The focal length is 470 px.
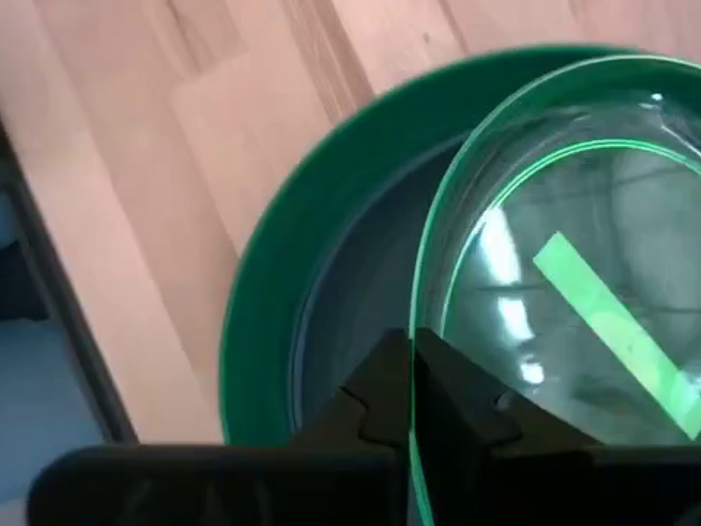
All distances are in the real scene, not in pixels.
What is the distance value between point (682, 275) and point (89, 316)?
0.902ft

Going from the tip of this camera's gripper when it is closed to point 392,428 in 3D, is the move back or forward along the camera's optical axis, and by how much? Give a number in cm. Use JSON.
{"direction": "back", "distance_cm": 4.7}

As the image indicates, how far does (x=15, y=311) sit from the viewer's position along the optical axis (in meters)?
0.613

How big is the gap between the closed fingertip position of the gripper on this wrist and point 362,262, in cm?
9.5

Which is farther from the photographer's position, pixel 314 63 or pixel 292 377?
pixel 314 63

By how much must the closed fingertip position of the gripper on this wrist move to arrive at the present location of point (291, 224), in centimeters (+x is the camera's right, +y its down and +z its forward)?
(-3.6, -3.5, 7.9)

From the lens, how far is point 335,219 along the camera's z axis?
0.643 feet

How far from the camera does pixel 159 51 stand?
0.787 feet

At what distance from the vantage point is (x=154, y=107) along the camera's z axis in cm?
24.2

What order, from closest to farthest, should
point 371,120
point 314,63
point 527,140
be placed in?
point 527,140
point 371,120
point 314,63

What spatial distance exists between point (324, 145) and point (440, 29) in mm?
90

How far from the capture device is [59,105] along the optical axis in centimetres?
25.1

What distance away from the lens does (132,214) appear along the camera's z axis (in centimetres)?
24.6

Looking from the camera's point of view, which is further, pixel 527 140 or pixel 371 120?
pixel 371 120

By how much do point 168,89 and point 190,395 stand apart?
0.156 meters

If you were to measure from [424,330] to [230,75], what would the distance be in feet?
0.609

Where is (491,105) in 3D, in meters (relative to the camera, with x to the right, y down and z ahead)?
(0.055, -0.061, 0.182)

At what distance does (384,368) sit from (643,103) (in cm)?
14.1

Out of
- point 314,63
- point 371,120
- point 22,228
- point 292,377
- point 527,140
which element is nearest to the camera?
point 527,140

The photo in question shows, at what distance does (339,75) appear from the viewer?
0.739 ft

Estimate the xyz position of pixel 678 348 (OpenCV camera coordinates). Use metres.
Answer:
(0.120, 0.031, 0.170)

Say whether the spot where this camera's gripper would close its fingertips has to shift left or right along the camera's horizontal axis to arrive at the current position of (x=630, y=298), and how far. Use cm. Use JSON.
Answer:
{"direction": "right", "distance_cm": 9.1}

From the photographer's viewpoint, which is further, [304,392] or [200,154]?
[200,154]

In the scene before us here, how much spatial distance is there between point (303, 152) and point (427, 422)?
0.170m

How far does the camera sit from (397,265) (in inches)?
7.94

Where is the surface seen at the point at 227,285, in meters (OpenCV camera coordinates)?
(-0.062, 0.011, 0.239)

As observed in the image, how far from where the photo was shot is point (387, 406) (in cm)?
6.8
